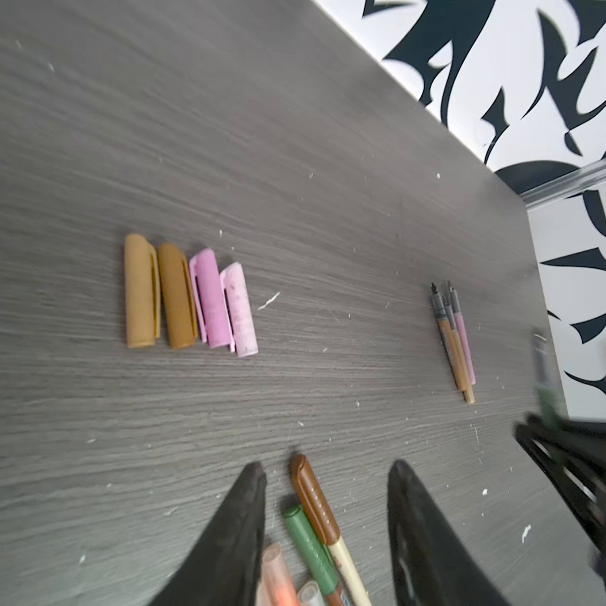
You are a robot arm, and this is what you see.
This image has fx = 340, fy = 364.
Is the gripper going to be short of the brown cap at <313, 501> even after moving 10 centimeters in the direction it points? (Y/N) N
